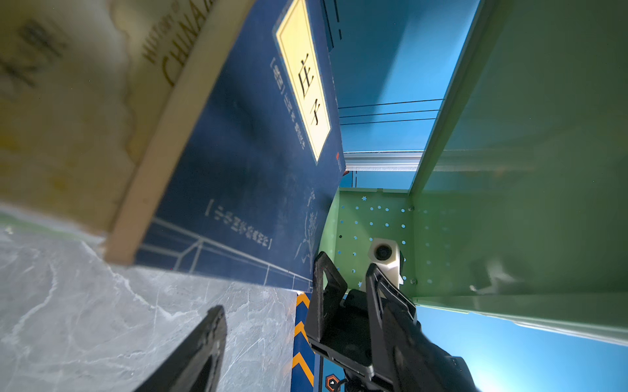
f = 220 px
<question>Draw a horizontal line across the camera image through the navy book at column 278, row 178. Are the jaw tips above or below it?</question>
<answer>below</answer>
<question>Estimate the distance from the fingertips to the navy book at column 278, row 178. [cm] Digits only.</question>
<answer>6</answer>
